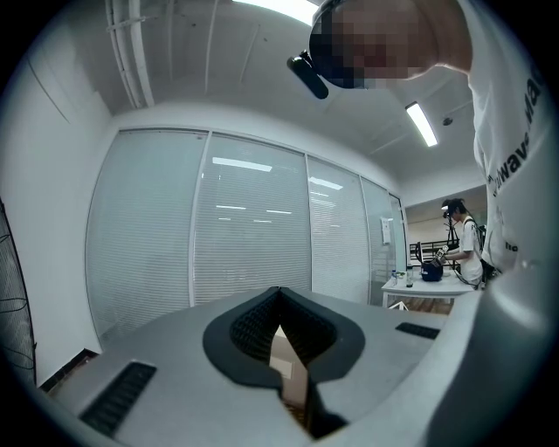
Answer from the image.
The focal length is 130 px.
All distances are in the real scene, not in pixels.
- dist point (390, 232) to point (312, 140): 2.45 m
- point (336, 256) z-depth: 1.53 m
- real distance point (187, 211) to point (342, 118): 3.20 m
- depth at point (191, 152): 1.02 m
